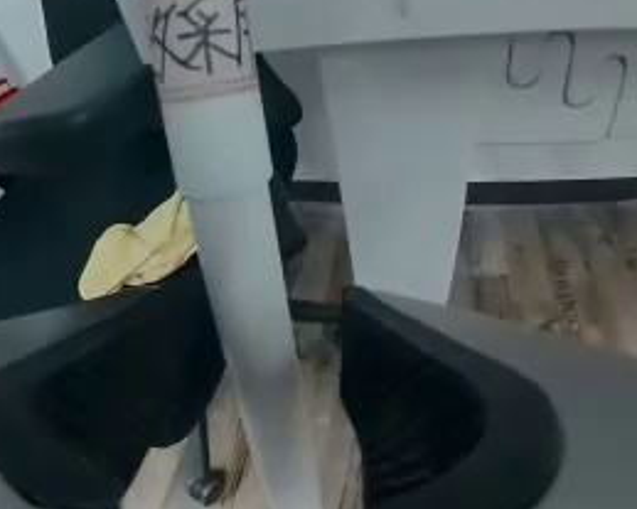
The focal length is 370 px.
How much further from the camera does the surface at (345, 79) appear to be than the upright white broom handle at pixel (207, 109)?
approximately 4.0 cm
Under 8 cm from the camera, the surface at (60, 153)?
no
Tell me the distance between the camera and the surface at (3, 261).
approximately 43.1 cm
